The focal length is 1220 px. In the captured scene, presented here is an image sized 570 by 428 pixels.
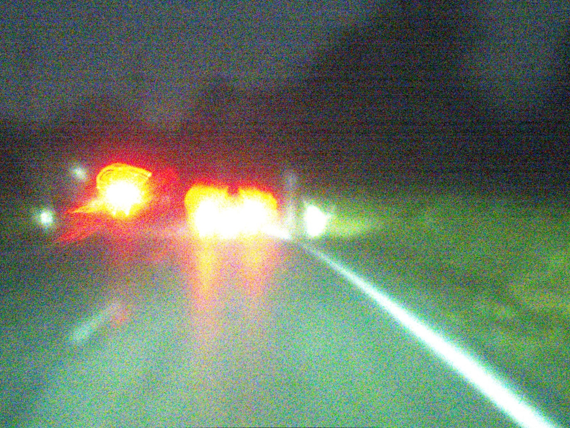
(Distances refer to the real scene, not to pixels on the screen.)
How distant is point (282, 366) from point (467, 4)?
38.5m

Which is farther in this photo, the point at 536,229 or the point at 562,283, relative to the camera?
the point at 536,229

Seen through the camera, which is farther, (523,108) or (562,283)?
(523,108)

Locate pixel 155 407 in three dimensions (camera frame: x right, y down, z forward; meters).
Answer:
(-0.92, 1.36, 8.63)

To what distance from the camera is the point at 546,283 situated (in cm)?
2232

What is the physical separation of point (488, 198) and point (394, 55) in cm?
966

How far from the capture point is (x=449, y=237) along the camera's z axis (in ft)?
120

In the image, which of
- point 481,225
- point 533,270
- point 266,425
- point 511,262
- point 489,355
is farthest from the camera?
point 481,225

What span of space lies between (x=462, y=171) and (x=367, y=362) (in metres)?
36.4

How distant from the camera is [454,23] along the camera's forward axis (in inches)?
1793

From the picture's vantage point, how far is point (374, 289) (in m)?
19.4

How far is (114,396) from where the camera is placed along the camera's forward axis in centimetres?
917

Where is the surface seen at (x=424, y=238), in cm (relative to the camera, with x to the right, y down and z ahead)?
(447, 76, 3921)

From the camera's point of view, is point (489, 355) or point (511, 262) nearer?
point (489, 355)

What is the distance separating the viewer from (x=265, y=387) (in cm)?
943

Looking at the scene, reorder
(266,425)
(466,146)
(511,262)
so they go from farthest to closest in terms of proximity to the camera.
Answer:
(466,146) > (511,262) > (266,425)

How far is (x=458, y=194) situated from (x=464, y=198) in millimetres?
475

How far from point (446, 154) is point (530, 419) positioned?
38343 millimetres

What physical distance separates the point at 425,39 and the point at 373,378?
37.5 m

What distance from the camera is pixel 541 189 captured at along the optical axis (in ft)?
109

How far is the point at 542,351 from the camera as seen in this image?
1223cm

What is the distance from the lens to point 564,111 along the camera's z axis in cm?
3257

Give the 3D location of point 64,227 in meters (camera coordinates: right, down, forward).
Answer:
(-7.70, 0.45, 42.66)
